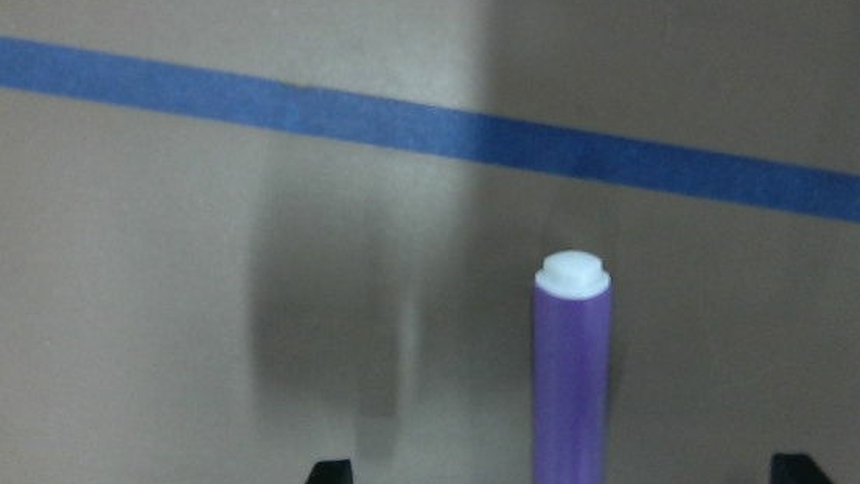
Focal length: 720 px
For the fingers to line up with the purple pen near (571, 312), the hand should shift 2 millimeters to the right.
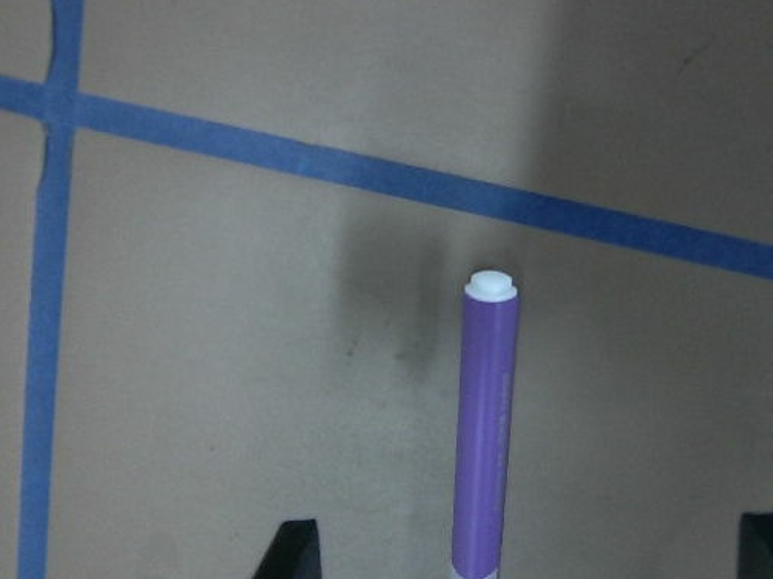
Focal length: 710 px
For the fingers to line up with the purple pen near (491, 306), the hand should shift 7 millimeters to the left.
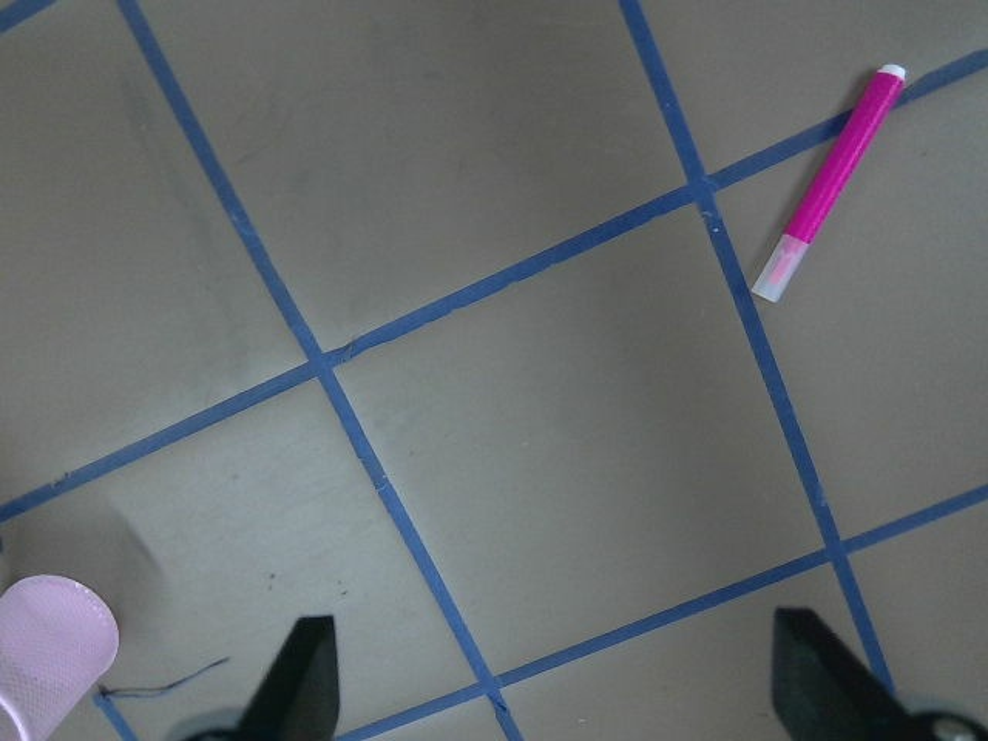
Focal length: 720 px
For the fingers to line up with the pink pen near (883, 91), the hand should shift 186 millimeters to the right.
